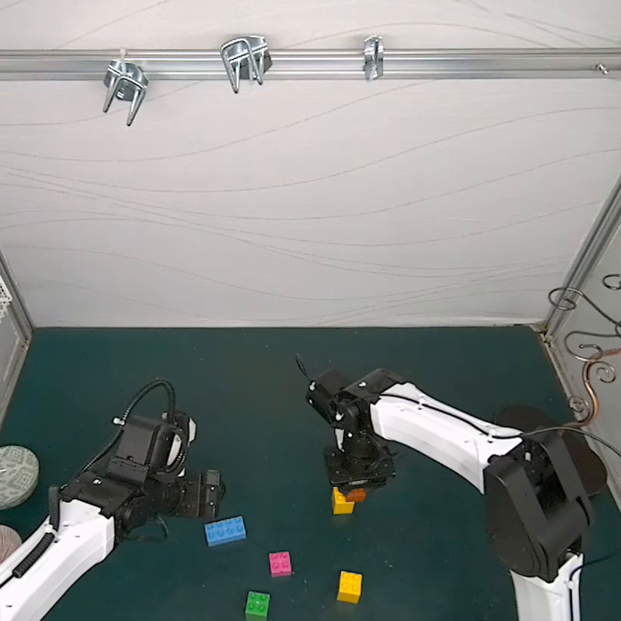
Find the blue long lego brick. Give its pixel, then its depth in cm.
(219, 533), 91.6 cm
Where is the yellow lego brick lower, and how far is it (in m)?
(350, 585), 0.835 m
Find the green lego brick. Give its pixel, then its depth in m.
(258, 604), 0.818 m
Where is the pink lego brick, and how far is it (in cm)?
(281, 561), 88.1 cm
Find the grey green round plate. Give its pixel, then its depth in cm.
(0, 478), 97.7 cm
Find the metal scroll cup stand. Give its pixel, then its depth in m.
(604, 346), 0.816 m
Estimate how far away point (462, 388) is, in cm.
114.7
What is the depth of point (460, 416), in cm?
61.4
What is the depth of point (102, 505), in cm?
58.8
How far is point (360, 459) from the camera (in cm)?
79.4
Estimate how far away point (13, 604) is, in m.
0.460
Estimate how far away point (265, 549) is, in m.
0.908
